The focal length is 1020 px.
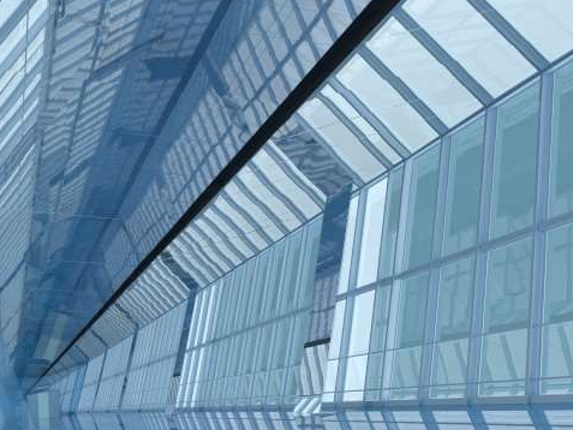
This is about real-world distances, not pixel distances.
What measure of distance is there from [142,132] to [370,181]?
9134mm

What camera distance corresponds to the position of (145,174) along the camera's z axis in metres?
14.9

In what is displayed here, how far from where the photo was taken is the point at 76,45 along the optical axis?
31.3 ft

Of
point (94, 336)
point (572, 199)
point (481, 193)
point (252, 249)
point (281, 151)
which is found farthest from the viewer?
point (94, 336)

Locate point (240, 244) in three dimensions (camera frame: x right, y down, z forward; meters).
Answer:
(-1.17, 0.69, 27.65)

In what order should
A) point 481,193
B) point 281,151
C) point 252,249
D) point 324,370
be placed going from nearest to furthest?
1. point 281,151
2. point 481,193
3. point 324,370
4. point 252,249

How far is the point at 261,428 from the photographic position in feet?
62.7

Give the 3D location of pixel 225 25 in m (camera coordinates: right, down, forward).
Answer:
(-0.54, -1.64, 8.81)

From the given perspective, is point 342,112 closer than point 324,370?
Yes

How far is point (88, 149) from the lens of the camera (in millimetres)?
13543

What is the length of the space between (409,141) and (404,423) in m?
5.35

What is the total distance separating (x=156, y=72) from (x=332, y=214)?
1214 cm

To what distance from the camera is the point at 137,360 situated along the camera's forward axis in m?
57.2

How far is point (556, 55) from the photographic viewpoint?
1388 cm

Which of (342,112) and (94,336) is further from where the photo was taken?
(94,336)

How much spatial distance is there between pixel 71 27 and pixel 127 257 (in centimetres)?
1427

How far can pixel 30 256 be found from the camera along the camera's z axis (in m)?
23.6

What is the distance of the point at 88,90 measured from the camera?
35.9 feet

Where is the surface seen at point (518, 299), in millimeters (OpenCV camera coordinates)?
(8229, 2904, 37145)

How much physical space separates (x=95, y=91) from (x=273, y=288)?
42.4m

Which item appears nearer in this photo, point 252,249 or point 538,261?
point 538,261

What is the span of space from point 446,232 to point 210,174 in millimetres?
25429

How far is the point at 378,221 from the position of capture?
20917mm
